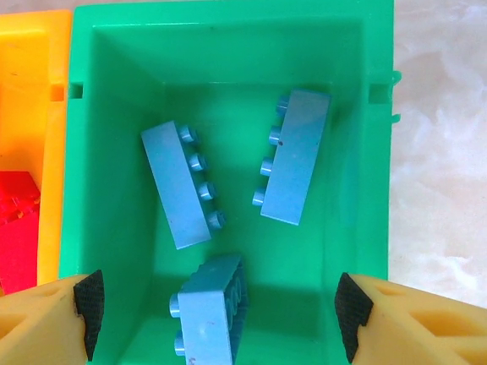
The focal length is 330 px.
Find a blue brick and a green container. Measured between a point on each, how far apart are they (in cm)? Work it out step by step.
Blue brick: pixel (177, 166), depth ≈ 16.8 cm
Green container: pixel (208, 65), depth ≈ 16.7 cm
Gap across the image ≈ 5.3 cm
Depth gap = 16.8 − 16.7 = 0.1 cm
Straight-line distance = √(gap across the image² + depth gap²) = √(5.3² + 0.1²) = 5.3 cm
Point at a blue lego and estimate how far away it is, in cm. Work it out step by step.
Position in the image: (303, 111)
Edges: (274, 218), (306, 91)
Size in pixels = √((306 − 274)² + (218 − 91)²) = 131 px
Real size ≈ 6.2 cm
Depth = focal length × real size ÷ size in pixels = 330 × 6.2 ÷ 131 = 15.6 cm
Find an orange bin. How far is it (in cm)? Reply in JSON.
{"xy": [7, 61], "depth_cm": 17.3}
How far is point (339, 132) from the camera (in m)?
0.150
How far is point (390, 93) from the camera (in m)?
0.109
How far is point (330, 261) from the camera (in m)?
0.165
